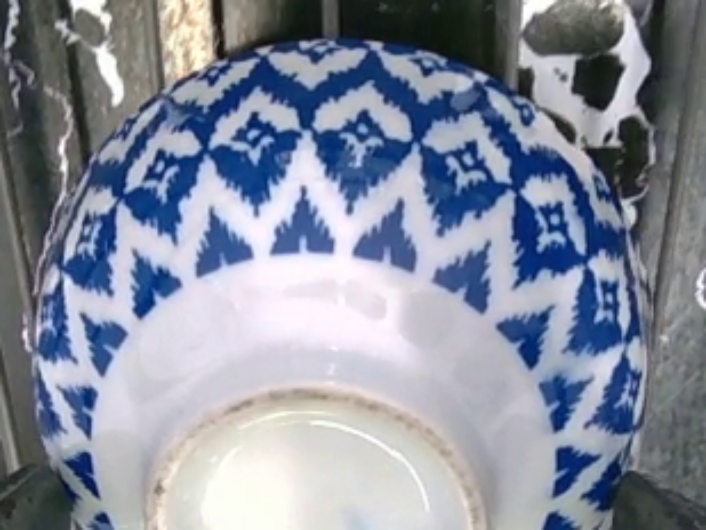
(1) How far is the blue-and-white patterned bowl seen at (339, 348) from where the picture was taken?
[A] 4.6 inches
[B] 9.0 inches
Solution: [A]
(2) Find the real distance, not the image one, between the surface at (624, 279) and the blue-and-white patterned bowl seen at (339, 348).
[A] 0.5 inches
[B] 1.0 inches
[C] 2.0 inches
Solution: [C]
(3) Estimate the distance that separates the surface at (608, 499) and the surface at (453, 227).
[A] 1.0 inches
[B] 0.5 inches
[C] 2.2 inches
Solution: [C]
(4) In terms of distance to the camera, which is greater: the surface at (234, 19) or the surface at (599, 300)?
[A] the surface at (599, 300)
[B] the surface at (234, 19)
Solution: [B]
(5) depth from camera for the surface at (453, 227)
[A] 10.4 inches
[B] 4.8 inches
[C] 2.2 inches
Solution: [B]
